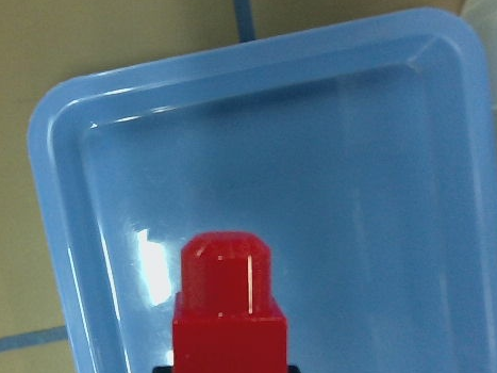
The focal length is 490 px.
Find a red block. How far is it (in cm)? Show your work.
Location: (230, 328)
Edge pixels: (174, 344), (286, 344)
Apparent size = 286 − 174 = 112 px
True size ≈ 3.1 cm
Distance from the camera = focal length × true size / apparent size = 490 × 3.1 / 112 = 13.6 cm
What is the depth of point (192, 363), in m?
0.135
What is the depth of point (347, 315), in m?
0.329
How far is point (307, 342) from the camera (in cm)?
33.1
